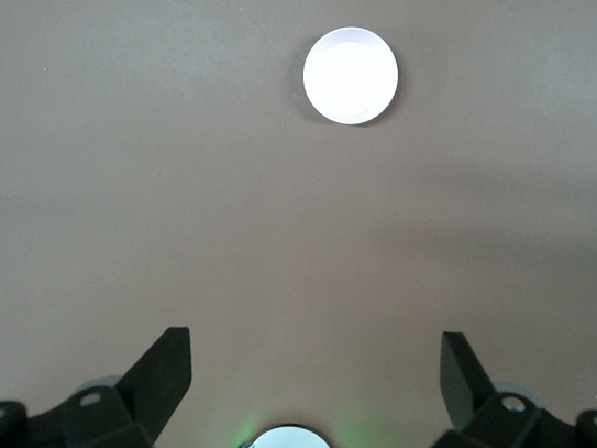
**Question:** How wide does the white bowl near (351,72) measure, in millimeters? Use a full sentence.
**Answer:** The true width of the white bowl near (351,72) is 124 millimeters.

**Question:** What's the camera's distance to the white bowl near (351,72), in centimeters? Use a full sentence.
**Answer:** The white bowl near (351,72) appears at a camera distance of 58.2 centimeters.

